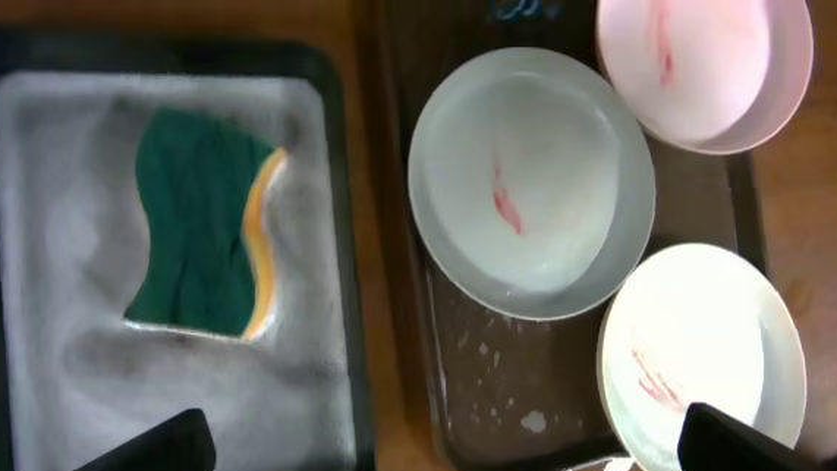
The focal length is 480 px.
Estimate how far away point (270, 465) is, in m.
0.280
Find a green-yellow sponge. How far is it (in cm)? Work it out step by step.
Location: (207, 220)
Opposite edges: (197, 331), (215, 119)
Apparent size = sqrt((215 - 197)^2 + (331 - 119)^2) = 213 px
Actual size: about 11.4 cm
Depth = focal length * actual size / apparent size = 480 * 11.4 / 213 = 25.7 cm
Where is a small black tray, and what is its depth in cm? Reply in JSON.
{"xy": [349, 294], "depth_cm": 29.9}
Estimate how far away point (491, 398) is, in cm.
32.5
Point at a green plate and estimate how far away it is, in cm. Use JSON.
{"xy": [529, 185], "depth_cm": 34.2}
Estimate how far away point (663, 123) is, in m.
0.382
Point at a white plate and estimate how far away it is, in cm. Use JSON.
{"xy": [697, 366], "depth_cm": 37.4}
